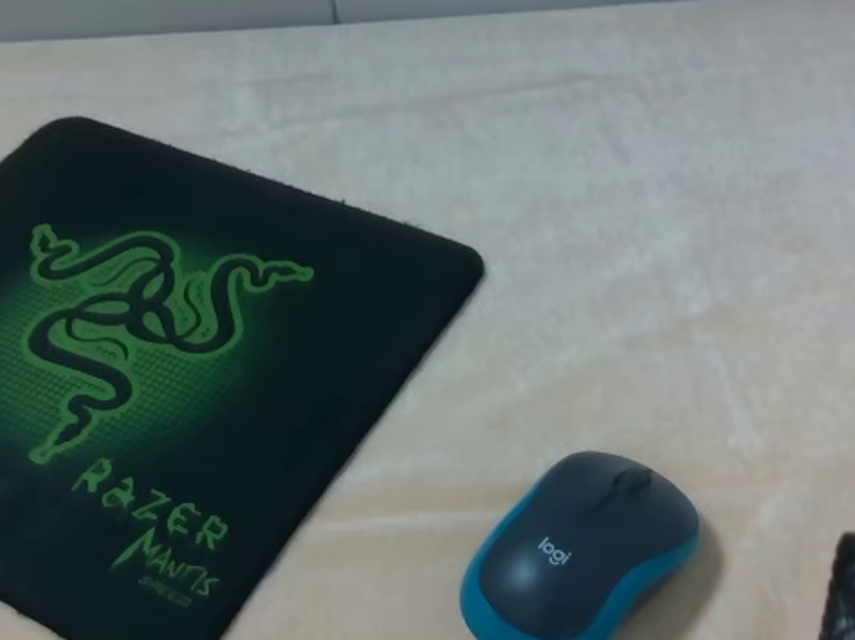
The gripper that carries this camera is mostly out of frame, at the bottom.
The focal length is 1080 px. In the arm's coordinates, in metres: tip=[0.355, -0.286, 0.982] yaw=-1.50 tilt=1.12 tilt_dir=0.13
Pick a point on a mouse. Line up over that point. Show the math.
Mouse: at (603, 530)
Where the gripper would land: below the image
Offset right in the image ≈ 0.055 m
Offset up in the image ≈ 0.143 m
Image right, in the arm's axes = (cos(yaw), sin(yaw)) = (cos(-1.50), sin(-1.50)) = (0.071, -0.997)
Image up, in the arm's axes = (-sin(yaw), cos(yaw)) = (0.997, 0.071)
Move = offset right × image right + offset up × image up = 0.055 × (0.071, -0.997) + 0.143 × (0.997, 0.071) = (0.146, -0.045) m
Target = tip + move = (0.355, -0.286) + (0.146, -0.045) = (0.501, -0.331) m
Distance to move = √(0.146² + (-0.045)²) = 0.153 m
Lined up to begin with (within 0.02 m)? 0.153 ≥ 0.02, so no
